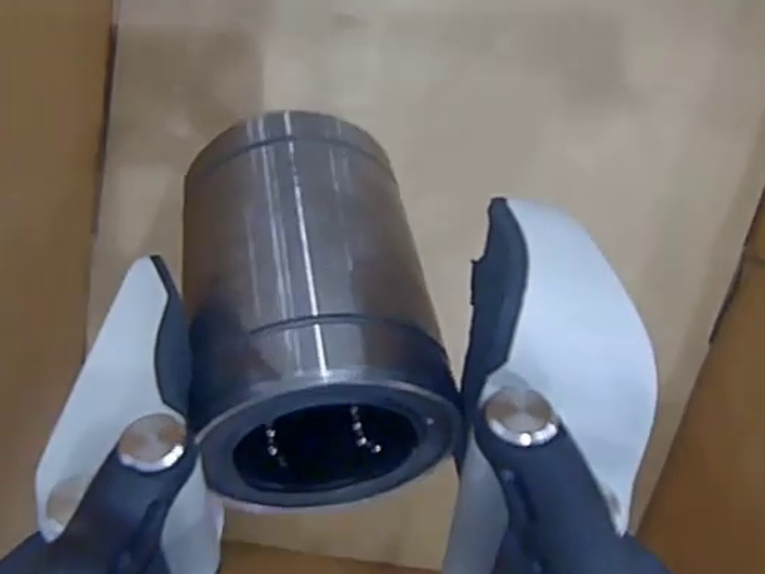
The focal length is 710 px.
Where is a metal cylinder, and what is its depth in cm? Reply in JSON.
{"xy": [309, 309], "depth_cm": 11.4}
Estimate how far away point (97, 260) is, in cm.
23.4
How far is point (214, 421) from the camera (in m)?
0.111
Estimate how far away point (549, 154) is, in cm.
22.7
